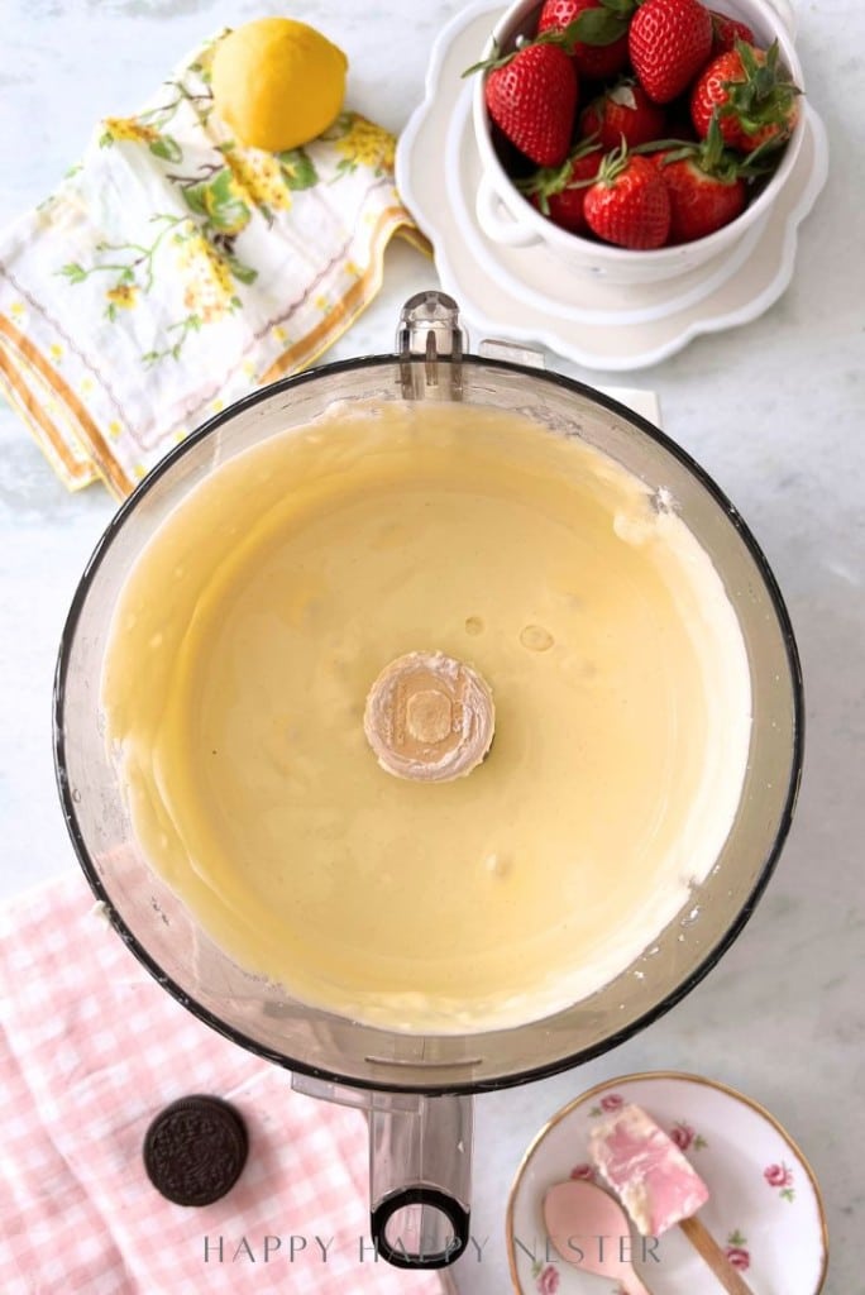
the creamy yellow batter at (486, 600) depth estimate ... 26.1 in
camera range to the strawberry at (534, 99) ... 25.9 in
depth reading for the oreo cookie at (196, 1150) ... 27.7 in
